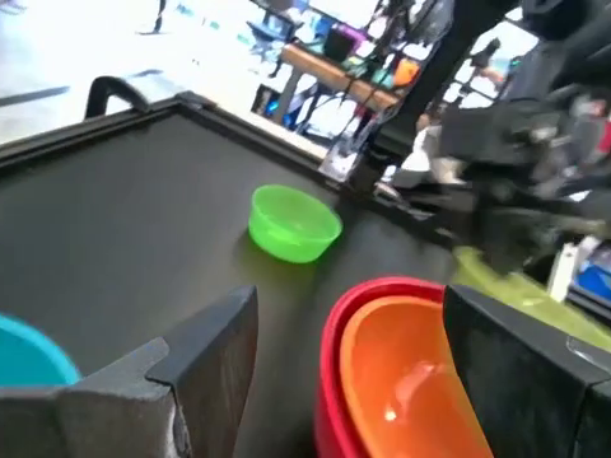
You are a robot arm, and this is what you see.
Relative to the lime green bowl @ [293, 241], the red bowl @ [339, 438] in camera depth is closer.
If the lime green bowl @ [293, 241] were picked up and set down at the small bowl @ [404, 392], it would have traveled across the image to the right.
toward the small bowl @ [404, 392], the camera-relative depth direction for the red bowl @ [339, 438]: farther
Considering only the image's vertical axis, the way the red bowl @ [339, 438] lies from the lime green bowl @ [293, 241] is down.
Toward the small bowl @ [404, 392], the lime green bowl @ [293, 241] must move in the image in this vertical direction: down.
